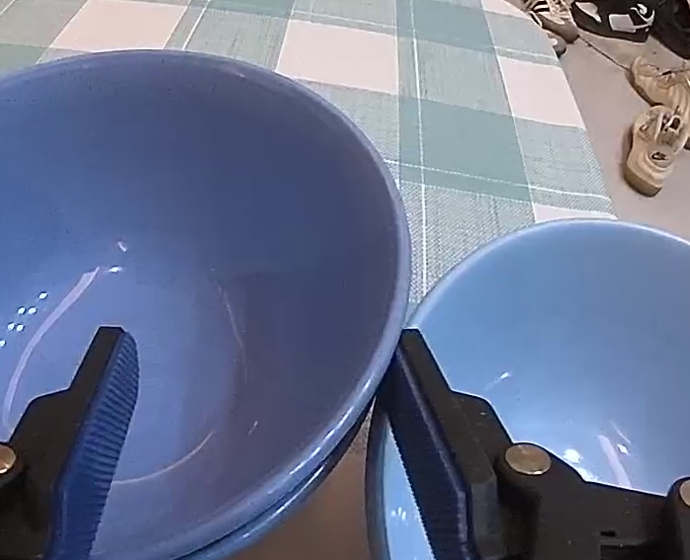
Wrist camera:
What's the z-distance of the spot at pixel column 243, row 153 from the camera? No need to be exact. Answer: About 19 cm
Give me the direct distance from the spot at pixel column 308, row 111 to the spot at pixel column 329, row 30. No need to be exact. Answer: About 30 cm
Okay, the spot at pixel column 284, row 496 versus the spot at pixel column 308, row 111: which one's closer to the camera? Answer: The spot at pixel column 284, row 496
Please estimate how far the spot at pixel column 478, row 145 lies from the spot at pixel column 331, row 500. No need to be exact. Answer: About 24 cm
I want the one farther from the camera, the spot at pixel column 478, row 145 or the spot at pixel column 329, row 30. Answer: The spot at pixel column 329, row 30
